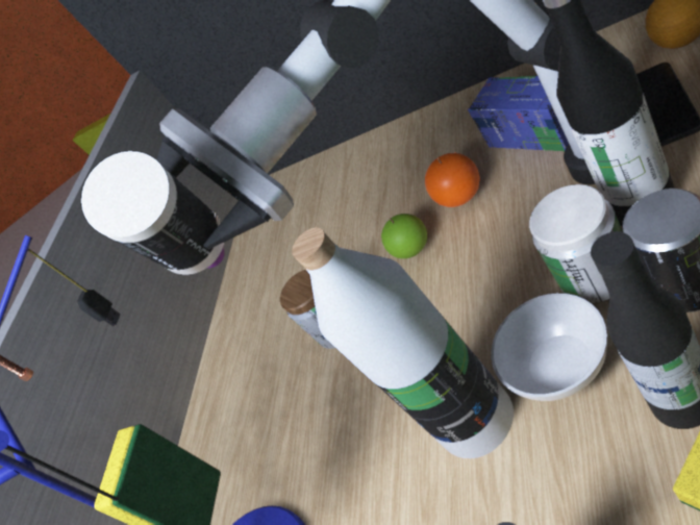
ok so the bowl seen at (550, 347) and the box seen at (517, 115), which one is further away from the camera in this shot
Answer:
the box
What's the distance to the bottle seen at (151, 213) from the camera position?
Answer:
512mm
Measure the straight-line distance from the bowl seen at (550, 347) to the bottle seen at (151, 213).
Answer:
431mm
